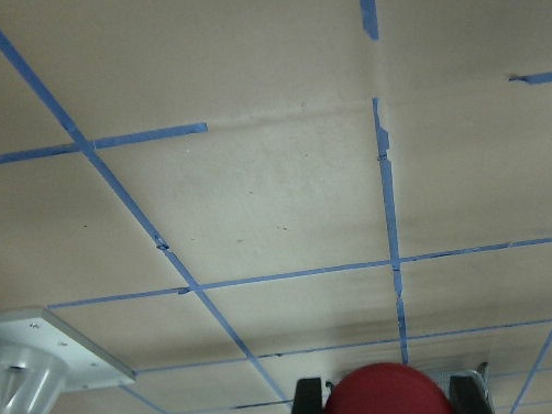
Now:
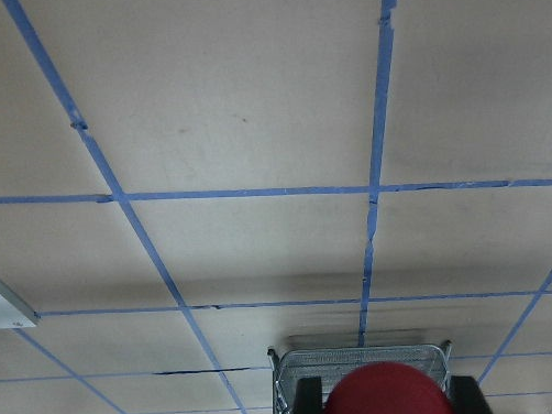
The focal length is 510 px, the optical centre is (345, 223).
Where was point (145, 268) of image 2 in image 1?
[218, 333]
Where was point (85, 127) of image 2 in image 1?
[167, 247]
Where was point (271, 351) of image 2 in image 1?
[328, 384]
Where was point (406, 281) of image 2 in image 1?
[436, 321]
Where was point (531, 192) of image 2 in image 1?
[530, 248]
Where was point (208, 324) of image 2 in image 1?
[272, 367]
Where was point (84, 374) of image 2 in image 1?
[173, 413]
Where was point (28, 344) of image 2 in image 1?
[127, 394]
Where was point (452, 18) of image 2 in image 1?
[434, 149]
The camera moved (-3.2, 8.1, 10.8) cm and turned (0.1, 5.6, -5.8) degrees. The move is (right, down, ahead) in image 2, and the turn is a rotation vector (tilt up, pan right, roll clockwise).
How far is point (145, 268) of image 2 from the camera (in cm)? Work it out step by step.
In image 1: (218, 333)
Lens distortion: small
Without the rotation = (218, 333) rotated by (-0.1, -5.6, 5.8) degrees = (153, 321)
Shift in y = 321 - 268 = 53 px
Pixels from centre = 321 - 223 = 98 px
Depth = (focal length * move down - pixels from centre * move ahead) / shift = (510 * 8.1 - 98 * 10.8) / 53 = (4131 - 1058.4) / 53 = 3072.6 / 53 = 58.0 cm
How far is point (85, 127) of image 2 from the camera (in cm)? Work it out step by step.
In image 1: (167, 247)
Lens distortion: small
Without the rotation = (167, 247) rotated by (-0.1, -5.6, 5.8) degrees = (107, 227)
Shift in y = 227 - 127 = 100 px
Pixels from centre = 227 - 223 = 4 px
Depth = (focal length * move down - pixels from centre * move ahead) / shift = (510 * 8.1 - 4 * 10.8) / 100 = (4131 - 43.2) / 100 = 4087.8 / 100 = 40.9 cm
